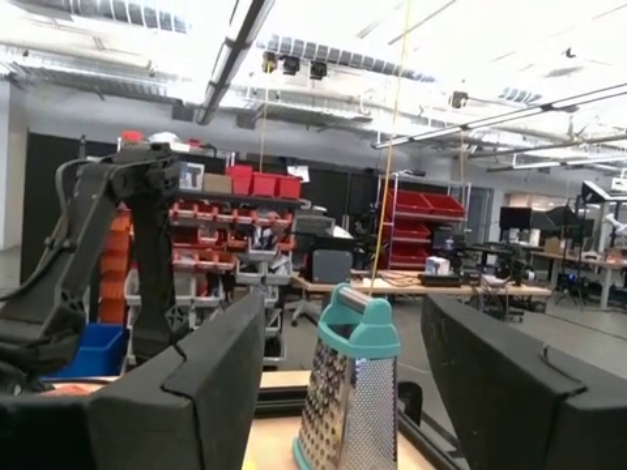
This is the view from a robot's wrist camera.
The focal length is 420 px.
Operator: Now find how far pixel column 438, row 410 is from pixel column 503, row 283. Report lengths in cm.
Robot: 95 centimetres
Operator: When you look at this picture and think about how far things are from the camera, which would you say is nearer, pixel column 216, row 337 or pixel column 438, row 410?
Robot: pixel column 216, row 337
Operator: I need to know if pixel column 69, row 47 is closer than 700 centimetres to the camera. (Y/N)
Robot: Y
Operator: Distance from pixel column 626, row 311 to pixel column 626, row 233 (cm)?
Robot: 97 centimetres
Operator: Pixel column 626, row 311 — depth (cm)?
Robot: 523 centimetres
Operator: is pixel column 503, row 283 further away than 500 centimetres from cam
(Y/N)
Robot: N
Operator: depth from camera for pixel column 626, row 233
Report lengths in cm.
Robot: 526 centimetres
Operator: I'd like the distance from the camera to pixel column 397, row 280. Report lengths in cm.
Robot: 267 centimetres
